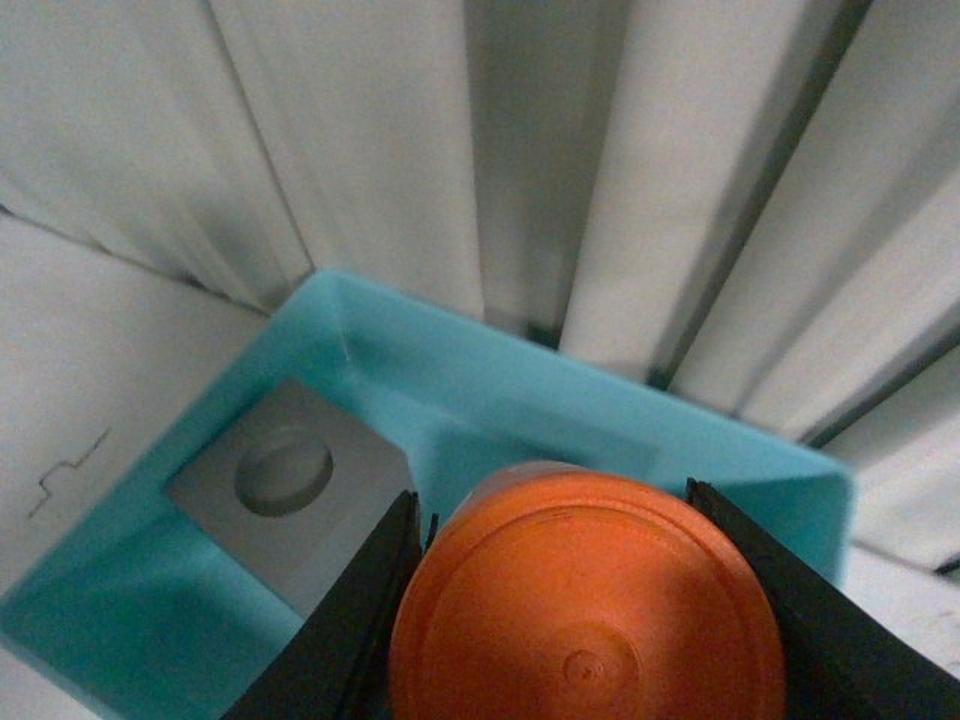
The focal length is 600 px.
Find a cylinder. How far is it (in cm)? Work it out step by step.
Pixel: (585, 593)
Opposite edges: (405, 591), (762, 591)
Span in pixels = 762 − 405 = 357 px
Real span ≈ 4.3 cm
Depth = focal length × real span ÷ span in pixels = 600 × 4.3 ÷ 357 = 7.2 cm
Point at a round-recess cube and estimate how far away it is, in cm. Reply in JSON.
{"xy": [282, 483], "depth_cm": 31.1}
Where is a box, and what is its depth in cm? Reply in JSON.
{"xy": [452, 362], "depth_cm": 36.6}
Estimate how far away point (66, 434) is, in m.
0.43
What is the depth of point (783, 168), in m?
0.21
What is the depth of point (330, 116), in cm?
26.1
